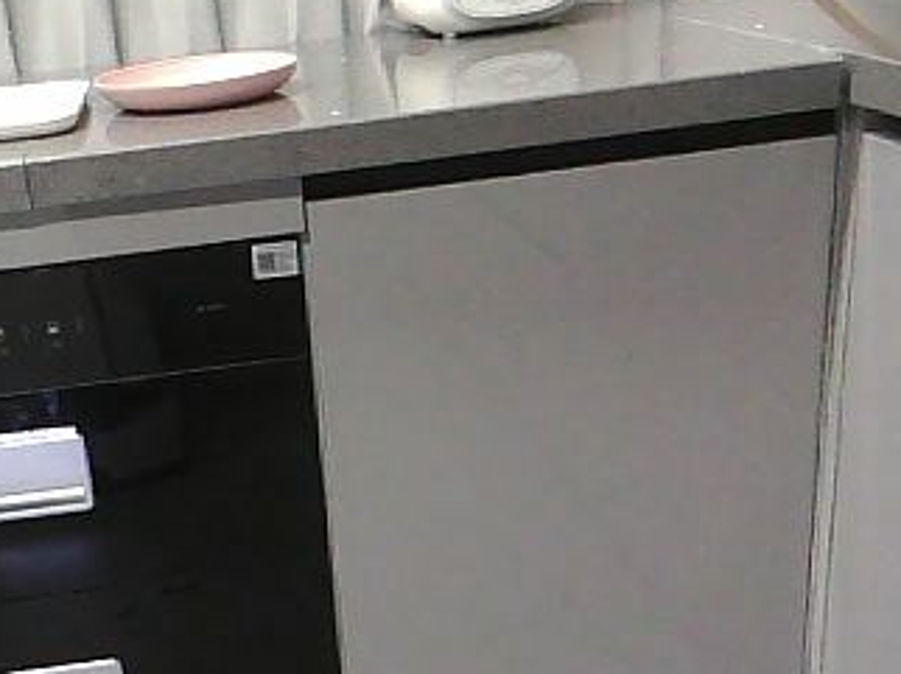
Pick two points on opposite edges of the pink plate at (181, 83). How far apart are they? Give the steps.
True size ~ 17.4 cm
Opposite edges: (105, 93), (291, 70)
Apparent size = sqrt((291 - 105)**2 + (93 - 70)**2) = 187 px
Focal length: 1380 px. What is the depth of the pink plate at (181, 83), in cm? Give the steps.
Distance from the camera = focal length * true size / apparent size = 1380 * 17.4 / 187 = 128.4 cm
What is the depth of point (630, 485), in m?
1.309
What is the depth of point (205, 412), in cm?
125.1
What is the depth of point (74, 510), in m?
1.282
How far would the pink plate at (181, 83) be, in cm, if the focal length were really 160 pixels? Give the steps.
Distance from the camera = focal length * true size / apparent size = 160 * 17.4 / 187 = 14.9 cm
